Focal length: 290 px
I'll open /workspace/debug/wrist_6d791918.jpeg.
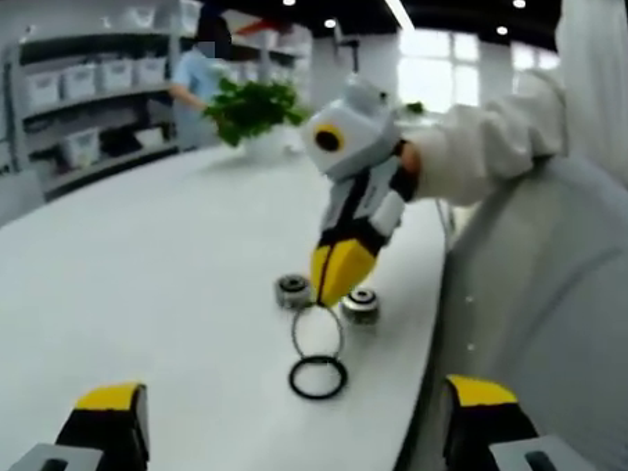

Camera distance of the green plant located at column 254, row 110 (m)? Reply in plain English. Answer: I'd estimate 0.86 m.
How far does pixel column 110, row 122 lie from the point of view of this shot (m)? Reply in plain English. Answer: About 2.13 m from the camera.
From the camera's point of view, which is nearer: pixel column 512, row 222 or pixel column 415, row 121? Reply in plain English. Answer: Going with pixel column 512, row 222.
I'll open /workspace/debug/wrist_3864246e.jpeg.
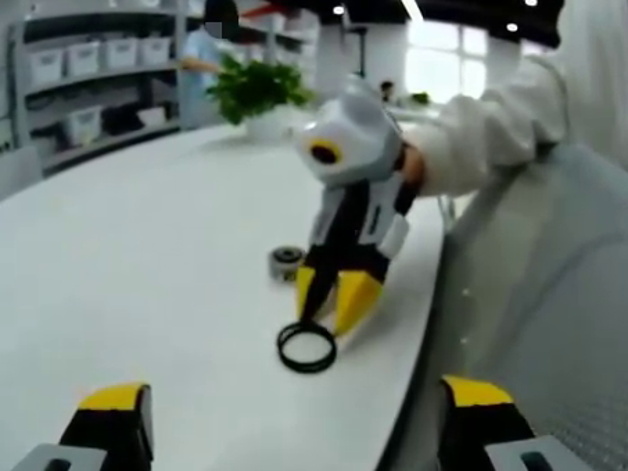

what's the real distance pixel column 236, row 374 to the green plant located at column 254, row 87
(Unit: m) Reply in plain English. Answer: Roughly 0.86 m.
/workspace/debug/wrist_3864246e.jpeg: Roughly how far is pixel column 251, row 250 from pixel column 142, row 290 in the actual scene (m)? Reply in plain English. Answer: Around 0.14 m, point to point.
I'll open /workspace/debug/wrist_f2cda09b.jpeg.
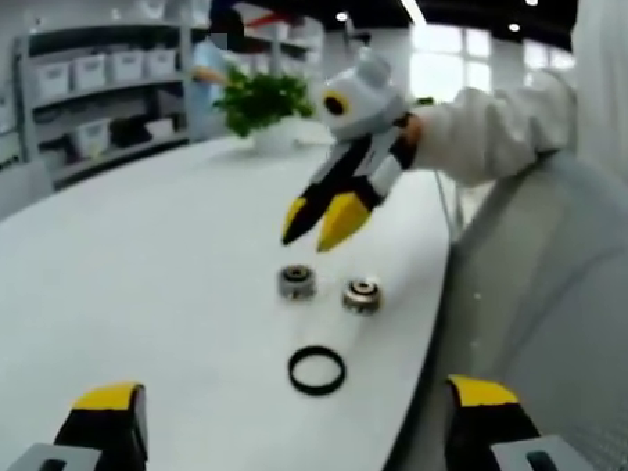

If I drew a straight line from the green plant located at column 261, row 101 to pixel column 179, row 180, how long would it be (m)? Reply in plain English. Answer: I'd say 0.36 m.
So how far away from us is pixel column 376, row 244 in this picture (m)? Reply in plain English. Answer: Approximately 0.41 m.
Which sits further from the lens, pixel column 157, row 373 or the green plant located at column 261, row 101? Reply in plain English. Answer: My answer is the green plant located at column 261, row 101.
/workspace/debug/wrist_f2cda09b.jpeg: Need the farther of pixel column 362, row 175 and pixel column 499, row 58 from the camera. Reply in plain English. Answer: It's pixel column 499, row 58.
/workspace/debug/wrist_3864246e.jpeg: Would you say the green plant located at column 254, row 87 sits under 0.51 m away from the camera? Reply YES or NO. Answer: NO.
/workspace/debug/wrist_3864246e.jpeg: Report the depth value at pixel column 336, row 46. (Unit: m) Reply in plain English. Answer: Around 4.56 m.
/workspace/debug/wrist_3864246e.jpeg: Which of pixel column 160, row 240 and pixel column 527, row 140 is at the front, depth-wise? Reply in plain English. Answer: Should be pixel column 527, row 140.
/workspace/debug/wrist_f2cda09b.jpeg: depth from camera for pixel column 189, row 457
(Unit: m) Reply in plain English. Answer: That's 0.14 m.
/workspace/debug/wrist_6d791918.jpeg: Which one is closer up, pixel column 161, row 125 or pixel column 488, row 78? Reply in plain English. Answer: Pixel column 161, row 125 is nearer.
